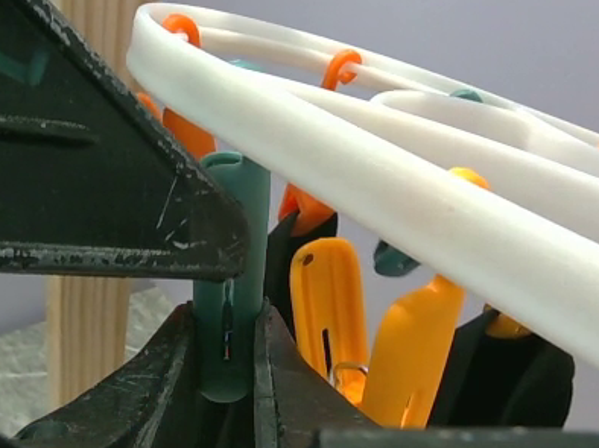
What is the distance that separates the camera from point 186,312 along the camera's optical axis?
13.4 cm

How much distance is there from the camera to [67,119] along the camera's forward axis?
0.10 m

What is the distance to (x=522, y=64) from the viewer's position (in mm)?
401

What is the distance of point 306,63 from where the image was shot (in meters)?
0.20

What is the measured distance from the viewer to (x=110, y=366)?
36.4cm

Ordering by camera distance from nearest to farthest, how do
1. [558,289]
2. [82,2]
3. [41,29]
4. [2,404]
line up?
1. [558,289]
2. [41,29]
3. [82,2]
4. [2,404]

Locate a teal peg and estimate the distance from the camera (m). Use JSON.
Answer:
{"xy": [233, 356], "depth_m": 0.128}

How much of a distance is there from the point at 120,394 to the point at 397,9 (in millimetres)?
424

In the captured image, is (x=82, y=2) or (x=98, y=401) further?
(x=82, y=2)

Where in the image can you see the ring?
(435, 211)

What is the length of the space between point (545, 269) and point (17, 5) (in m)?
0.09

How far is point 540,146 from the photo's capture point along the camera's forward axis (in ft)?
0.50

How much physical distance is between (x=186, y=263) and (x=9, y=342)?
63.5 centimetres

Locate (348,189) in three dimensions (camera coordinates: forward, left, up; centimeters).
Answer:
(9.4, -0.7, 0.5)

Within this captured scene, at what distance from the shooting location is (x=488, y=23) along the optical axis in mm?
412

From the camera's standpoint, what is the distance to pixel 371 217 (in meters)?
0.09

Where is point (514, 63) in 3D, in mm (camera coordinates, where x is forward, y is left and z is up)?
(404, -139, 104)

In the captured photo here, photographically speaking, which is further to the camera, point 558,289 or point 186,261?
point 186,261
